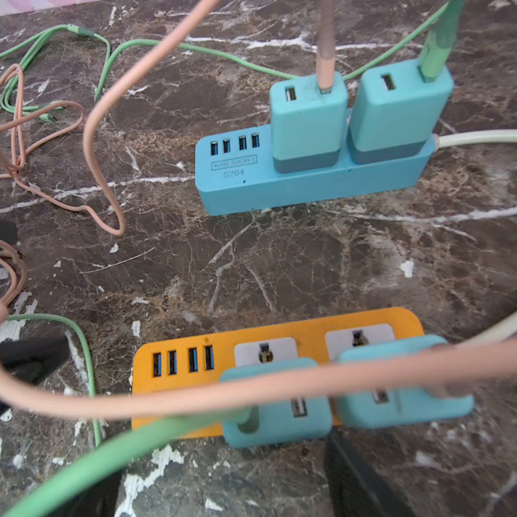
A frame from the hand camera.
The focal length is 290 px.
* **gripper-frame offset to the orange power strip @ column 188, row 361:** 0.020m left, 0.035m down and 0.061m forward.
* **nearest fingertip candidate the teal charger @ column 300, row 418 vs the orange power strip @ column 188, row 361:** The teal charger.
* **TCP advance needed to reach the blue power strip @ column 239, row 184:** 0.141m.
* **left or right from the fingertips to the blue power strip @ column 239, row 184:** Right.
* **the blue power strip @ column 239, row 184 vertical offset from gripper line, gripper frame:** 0.041m up.
